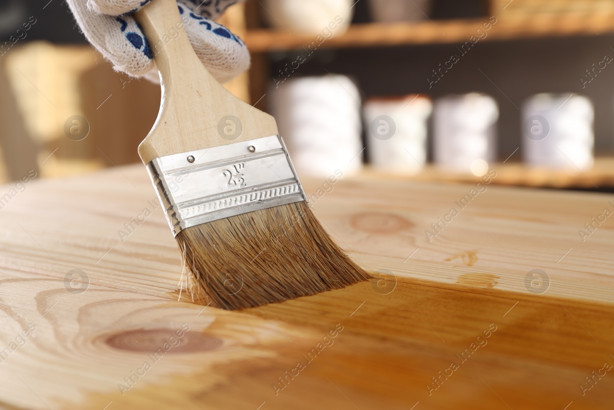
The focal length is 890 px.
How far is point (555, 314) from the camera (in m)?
0.362
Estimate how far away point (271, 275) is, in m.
0.396
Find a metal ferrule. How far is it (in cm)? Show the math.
Pixel: (224, 182)
Edge pixels: (156, 191), (294, 171)
Size in pixels = √((294 − 156)² + (191 − 171)²) = 139 px
True size ≈ 6.4 cm
Depth = focal length × true size / size in pixels = 890 × 6.4 / 139 = 41.0 cm
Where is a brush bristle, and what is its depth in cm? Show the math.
Pixel: (264, 258)
Edge pixels: (183, 260), (362, 269)
Size in pixels = √((362 − 183)² + (269 − 260)²) = 179 px
True size ≈ 8.1 cm
Depth = focal length × true size / size in pixels = 890 × 8.1 / 179 = 40.3 cm
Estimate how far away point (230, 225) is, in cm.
41.2
